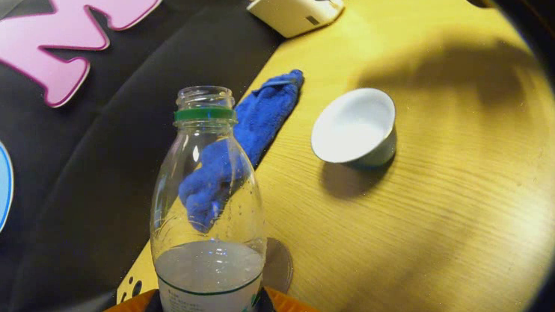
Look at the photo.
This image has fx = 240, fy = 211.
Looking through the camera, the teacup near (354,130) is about 0.23 m away.
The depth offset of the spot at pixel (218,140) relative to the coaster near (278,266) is -0.12 m.
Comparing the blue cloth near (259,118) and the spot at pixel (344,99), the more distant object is the blue cloth near (259,118).
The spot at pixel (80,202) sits 0.34 m from the camera.
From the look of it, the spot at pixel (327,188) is 0.24 m from the camera.
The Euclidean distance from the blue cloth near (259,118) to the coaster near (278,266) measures 0.25 m.
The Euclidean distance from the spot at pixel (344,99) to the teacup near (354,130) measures 0.04 m.
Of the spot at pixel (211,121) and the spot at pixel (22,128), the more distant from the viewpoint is the spot at pixel (22,128).
